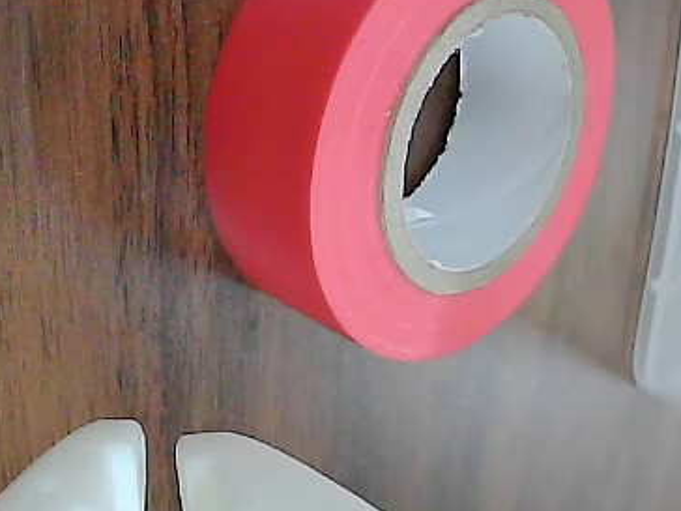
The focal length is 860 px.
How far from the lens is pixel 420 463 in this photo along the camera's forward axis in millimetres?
197

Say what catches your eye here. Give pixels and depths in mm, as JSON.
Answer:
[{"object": "tape", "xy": [311, 126], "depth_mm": 105}]

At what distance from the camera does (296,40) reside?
0.349 ft

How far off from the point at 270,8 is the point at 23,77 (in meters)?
0.034

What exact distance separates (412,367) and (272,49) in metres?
0.090

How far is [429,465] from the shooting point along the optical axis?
0.658ft

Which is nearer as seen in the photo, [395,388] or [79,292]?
[79,292]

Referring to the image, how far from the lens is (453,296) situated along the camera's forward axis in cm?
14.1

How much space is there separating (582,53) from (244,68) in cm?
6.1

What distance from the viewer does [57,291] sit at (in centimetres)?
11.5

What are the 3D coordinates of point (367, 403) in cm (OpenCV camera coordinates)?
(0.6, 3.1, 17.6)

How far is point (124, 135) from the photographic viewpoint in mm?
111

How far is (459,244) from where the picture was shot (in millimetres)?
146

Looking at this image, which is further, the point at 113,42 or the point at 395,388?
the point at 395,388

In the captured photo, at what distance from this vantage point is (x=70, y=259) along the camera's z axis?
114 mm

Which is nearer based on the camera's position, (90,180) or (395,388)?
(90,180)

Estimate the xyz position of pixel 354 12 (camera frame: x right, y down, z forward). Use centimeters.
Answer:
(0.2, -3.0, 10.2)

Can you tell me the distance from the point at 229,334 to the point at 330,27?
0.060 metres
